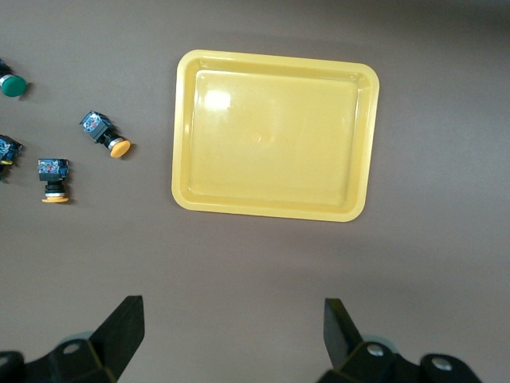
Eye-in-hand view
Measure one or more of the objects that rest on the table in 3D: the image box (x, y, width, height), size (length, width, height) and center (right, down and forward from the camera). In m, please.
yellow plastic tray: [172, 50, 207, 172], [0.333, 0.266, 0.023], [0.032, -0.091, 0.532] m

